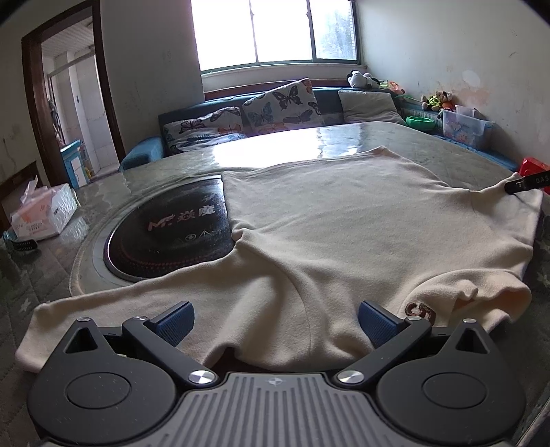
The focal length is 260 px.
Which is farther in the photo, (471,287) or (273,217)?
(273,217)

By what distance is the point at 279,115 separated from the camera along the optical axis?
1.824 metres

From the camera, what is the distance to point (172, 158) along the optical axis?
52.9 cm

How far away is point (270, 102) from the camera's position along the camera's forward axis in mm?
1780

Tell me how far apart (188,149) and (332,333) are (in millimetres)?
1698

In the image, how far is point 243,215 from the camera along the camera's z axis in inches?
10.50

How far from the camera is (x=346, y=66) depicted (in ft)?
8.160

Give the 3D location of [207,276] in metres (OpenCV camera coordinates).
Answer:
(-0.053, 0.026, 0.190)

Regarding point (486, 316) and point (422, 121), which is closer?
point (486, 316)

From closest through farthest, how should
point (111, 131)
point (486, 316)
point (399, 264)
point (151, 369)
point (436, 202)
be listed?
point (151, 369)
point (486, 316)
point (399, 264)
point (436, 202)
point (111, 131)

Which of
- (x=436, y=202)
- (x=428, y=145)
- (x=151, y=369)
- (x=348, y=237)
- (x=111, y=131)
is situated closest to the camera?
(x=151, y=369)

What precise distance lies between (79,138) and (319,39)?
3750 mm

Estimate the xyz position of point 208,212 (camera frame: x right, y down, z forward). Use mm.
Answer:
(-83, -36, 299)

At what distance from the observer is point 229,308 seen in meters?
0.169

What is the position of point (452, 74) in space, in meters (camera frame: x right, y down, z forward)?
(1.552, -1.481, 1.483)

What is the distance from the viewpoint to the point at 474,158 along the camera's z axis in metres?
0.402

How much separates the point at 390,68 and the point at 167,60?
2.292 metres

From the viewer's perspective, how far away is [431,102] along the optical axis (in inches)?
69.45

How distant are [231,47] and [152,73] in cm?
110.6

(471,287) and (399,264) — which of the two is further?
(399,264)

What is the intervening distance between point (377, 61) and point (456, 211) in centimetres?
309.4

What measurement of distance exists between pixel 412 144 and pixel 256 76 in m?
2.456

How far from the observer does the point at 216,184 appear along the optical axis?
0.365 m
